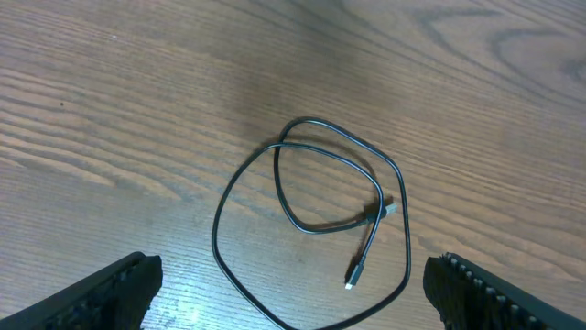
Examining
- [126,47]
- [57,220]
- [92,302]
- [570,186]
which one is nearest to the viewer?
[92,302]

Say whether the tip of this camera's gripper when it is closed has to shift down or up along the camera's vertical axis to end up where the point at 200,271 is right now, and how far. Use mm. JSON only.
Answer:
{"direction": "down", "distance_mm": 65}

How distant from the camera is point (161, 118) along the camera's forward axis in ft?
0.916

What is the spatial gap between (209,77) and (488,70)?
31.0 cm

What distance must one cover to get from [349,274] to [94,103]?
0.291m

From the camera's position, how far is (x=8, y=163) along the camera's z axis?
256 mm

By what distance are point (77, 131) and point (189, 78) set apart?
0.111m

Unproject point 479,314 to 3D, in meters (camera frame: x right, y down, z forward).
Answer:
(0.043, 0.035, 0.069)

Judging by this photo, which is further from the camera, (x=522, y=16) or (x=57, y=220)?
(x=522, y=16)

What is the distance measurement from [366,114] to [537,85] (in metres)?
0.218

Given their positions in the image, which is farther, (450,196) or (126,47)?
(450,196)

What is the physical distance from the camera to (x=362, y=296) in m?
0.295

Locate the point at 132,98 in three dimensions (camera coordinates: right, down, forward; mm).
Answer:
(-152, -62, 276)

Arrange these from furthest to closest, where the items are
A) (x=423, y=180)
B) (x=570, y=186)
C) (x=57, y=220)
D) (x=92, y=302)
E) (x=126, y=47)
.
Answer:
(x=570, y=186), (x=423, y=180), (x=126, y=47), (x=57, y=220), (x=92, y=302)

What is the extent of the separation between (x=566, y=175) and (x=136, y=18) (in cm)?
49.6

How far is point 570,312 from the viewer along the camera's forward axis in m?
0.329

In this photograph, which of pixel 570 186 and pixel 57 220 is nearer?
pixel 57 220

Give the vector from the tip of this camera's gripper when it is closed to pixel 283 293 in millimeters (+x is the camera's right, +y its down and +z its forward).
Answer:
(-10, 89, 188)

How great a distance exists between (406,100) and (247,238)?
220mm

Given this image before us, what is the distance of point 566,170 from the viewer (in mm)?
343

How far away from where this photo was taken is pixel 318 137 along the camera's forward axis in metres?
0.301

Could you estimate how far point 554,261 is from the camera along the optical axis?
0.331m

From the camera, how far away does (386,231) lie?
30.4cm

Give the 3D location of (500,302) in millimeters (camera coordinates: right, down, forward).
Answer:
(45, 30, 65)

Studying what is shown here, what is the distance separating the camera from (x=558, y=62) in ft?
1.161

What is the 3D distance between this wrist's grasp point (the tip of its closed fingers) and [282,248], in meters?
0.198

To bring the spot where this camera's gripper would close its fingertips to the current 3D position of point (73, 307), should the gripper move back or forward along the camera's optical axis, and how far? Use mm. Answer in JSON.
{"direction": "back", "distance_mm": 34}
